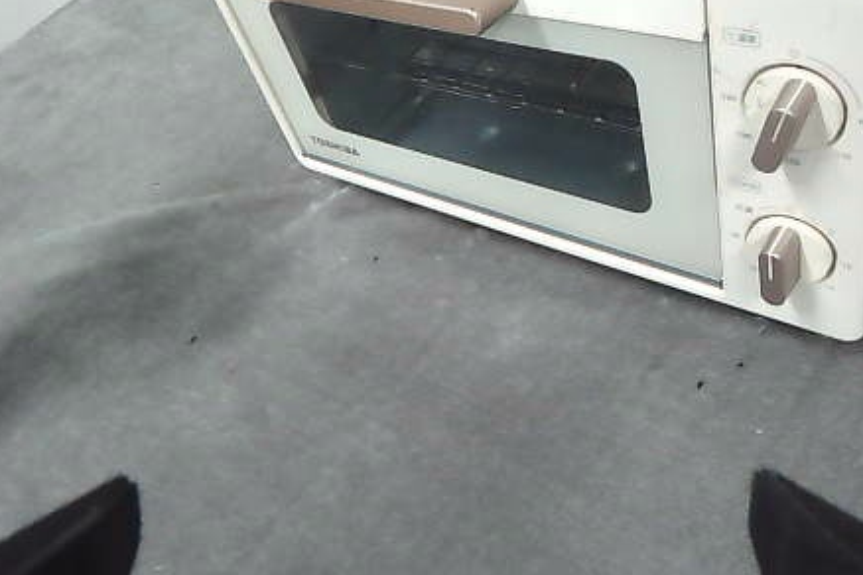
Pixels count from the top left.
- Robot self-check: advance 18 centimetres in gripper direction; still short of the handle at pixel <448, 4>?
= yep
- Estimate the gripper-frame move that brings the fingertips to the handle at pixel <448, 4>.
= right: 0.2 centimetres, up: 5.0 centimetres and forward: 26.7 centimetres
